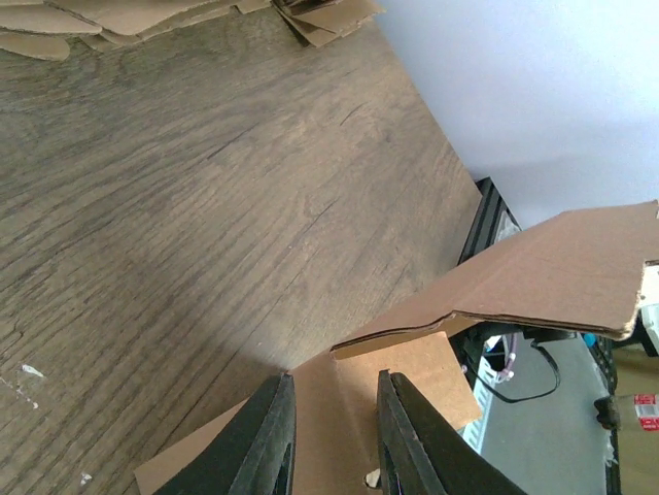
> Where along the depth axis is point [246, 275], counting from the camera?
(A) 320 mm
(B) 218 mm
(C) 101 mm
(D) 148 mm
A
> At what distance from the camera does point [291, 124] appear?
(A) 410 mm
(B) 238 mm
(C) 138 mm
A
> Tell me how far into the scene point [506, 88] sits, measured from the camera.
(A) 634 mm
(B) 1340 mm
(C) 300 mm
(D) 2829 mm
A
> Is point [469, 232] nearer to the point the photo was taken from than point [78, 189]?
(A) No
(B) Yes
A
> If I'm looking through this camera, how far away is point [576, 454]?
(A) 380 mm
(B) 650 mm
B
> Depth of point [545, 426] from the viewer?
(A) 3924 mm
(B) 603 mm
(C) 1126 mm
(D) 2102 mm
B
